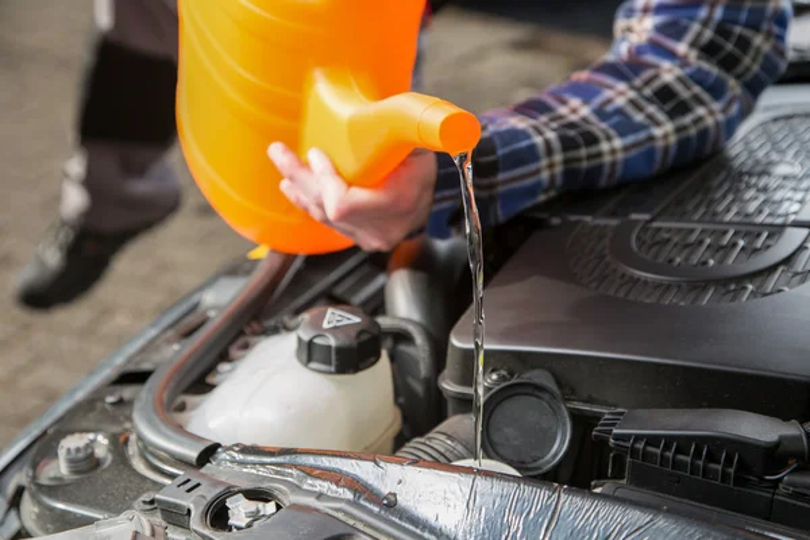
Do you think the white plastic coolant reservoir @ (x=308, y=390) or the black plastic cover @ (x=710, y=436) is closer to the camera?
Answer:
The black plastic cover.
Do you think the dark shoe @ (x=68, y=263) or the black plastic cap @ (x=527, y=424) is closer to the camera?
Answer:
The black plastic cap.
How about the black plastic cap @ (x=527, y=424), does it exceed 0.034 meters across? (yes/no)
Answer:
Yes.
